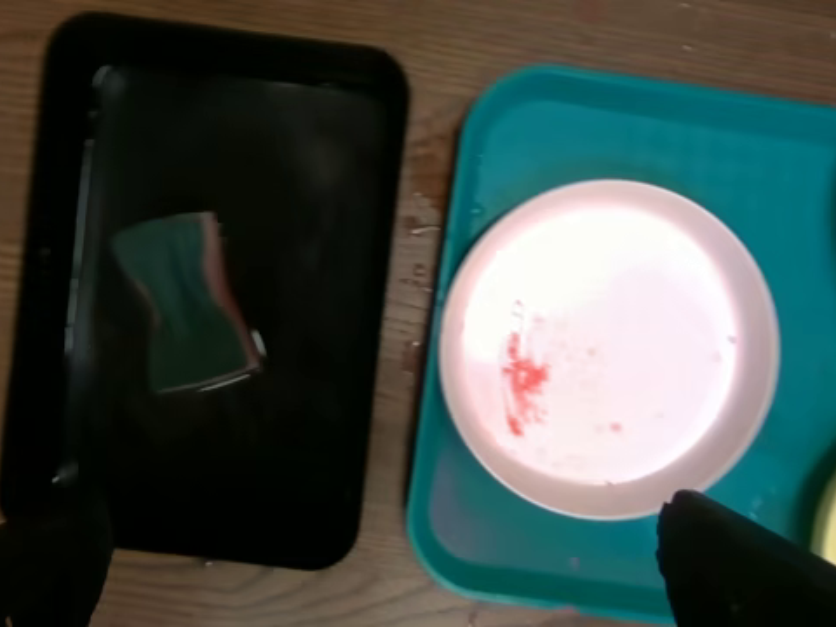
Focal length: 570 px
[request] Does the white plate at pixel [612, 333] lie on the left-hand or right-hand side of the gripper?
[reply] Right
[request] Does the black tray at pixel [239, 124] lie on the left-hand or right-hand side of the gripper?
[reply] Left
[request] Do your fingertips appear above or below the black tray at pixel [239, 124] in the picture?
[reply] Below
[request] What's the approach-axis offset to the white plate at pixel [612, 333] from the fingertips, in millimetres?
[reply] 218 mm
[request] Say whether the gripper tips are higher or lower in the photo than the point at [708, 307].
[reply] Lower
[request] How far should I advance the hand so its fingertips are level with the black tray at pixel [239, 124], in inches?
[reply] 10.4 in
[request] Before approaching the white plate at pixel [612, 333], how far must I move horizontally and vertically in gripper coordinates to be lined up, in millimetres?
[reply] Right by 130 mm / down by 81 mm
